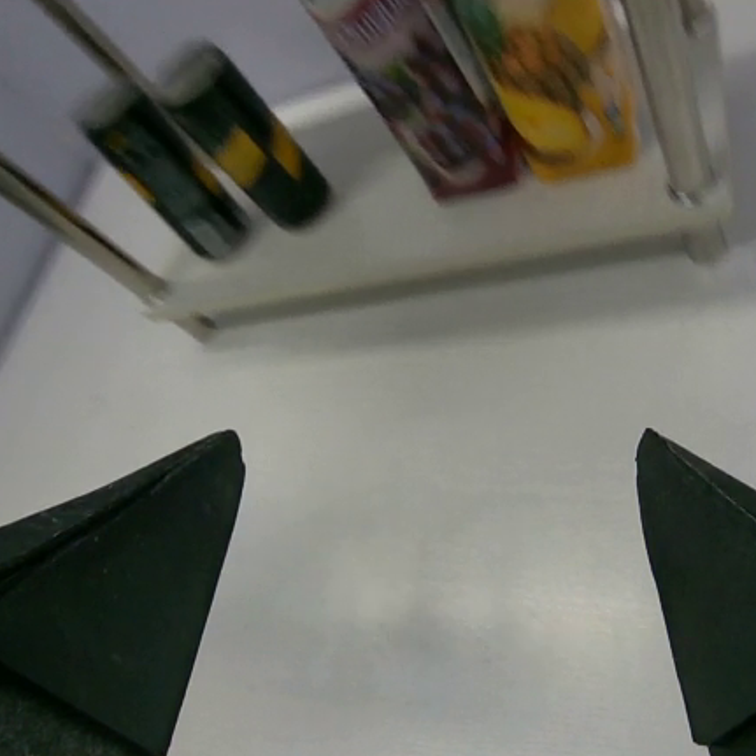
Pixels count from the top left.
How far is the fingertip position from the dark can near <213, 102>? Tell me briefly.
Estimated at 15.6 in.
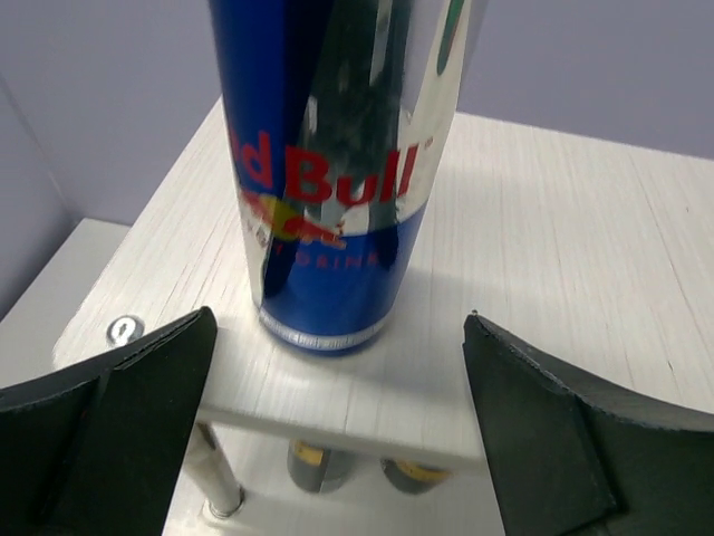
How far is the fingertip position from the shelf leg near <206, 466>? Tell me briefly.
Estimated at 6.5 in.
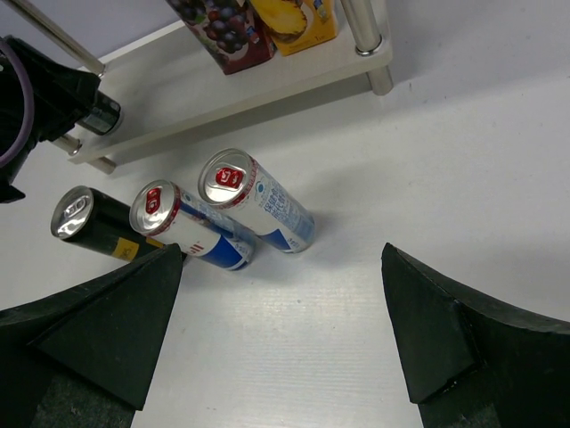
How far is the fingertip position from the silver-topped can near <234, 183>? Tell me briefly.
Estimated at 5.3 in.
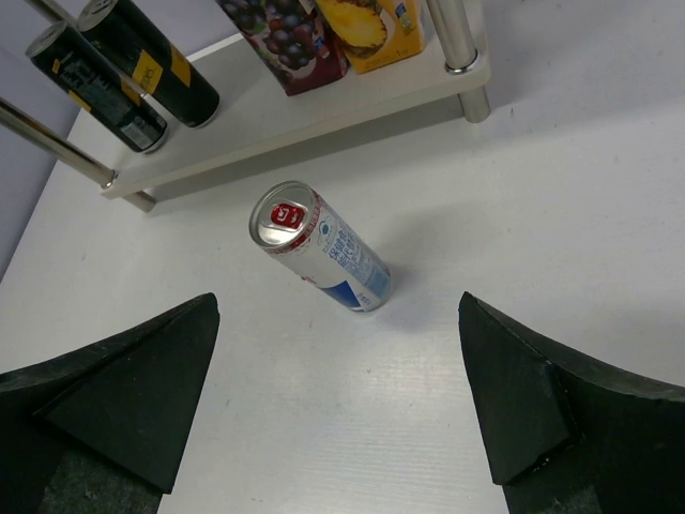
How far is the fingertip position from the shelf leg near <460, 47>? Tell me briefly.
Estimated at 10.8 in.
